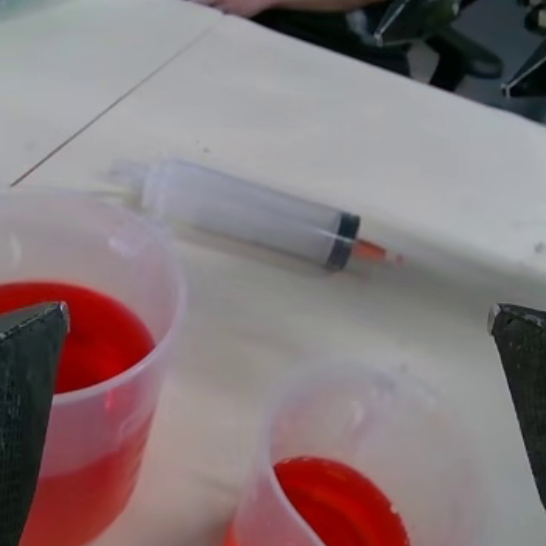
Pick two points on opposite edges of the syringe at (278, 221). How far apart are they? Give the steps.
True size ≈ 19.4 cm
Edges: (110, 171), (398, 257)
Size in the image = √((398 - 110)² + (257 - 171)²) = 301 px
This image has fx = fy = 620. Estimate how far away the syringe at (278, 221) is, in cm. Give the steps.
Depth = focal length × true size / size in the image = 620 × 19.4 / 301 = 40.0 cm
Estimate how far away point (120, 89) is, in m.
0.486
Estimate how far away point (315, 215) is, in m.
0.370
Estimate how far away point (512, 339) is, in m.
0.091
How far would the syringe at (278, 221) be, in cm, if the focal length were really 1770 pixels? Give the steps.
Depth = focal length × true size / size in the image = 1770 × 19.4 / 301 = 114.1 cm
